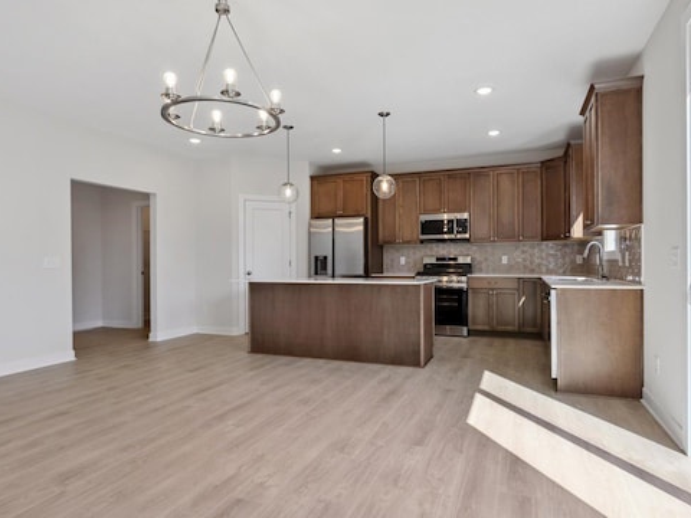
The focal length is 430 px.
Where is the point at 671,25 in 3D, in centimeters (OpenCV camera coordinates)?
(201, -144, 259)

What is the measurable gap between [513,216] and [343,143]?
2.69 metres

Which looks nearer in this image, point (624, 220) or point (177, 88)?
point (624, 220)

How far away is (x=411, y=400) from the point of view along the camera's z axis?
3299 mm

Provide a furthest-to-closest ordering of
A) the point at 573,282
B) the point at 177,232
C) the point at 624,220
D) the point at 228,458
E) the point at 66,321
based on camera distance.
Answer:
the point at 177,232, the point at 66,321, the point at 573,282, the point at 624,220, the point at 228,458

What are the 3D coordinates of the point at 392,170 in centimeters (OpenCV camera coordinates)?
(80, -151, 728)

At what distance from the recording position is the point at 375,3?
2666 millimetres

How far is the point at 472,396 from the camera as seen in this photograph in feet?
11.1

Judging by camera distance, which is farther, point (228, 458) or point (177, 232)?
point (177, 232)

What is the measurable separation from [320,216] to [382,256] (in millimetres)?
1272

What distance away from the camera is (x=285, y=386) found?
3732 millimetres

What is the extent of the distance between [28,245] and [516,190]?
6.10 metres

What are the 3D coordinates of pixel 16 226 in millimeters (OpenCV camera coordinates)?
(-3364, -332, 4454)

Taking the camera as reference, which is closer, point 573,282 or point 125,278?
point 573,282

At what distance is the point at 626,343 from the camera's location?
3.26 meters

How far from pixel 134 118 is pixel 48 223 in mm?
1489

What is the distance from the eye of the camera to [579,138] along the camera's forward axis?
555 cm

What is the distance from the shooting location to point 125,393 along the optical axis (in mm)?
3590

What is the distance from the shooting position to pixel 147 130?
17.2 feet

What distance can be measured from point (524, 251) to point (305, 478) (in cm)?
538

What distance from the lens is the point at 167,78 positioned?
8.44 ft

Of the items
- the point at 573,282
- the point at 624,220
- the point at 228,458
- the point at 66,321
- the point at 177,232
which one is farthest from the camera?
the point at 177,232

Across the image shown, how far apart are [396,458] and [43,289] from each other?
4346 mm
